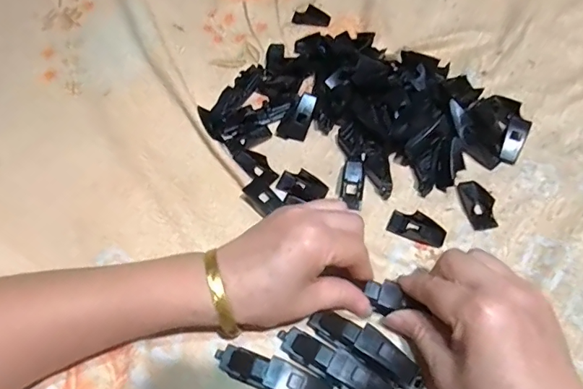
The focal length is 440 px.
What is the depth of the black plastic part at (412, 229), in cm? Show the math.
Edge pixels: (390, 216), (445, 237)
True size ≈ 4.6 cm
Apparent size = √((445 − 390)² + (237 − 216)²) = 59 px
Depth = focal length × true size / apparent size = 440 × 4.6 / 59 = 34.3 cm
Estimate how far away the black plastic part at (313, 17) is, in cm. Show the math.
Edge pixels: (293, 14), (330, 18)
True size ≈ 4.3 cm
Apparent size = √((330 − 293)² + (18 − 14)²) = 37 px
Depth = focal length × true size / apparent size = 440 × 4.3 / 37 = 51.1 cm
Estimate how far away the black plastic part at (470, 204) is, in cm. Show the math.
Edge pixels: (471, 180), (488, 229)
True size ≈ 4.1 cm
Apparent size = √((488 − 471)² + (229 − 180)²) = 52 px
Depth = focal length × true size / apparent size = 440 × 4.1 / 52 = 34.7 cm
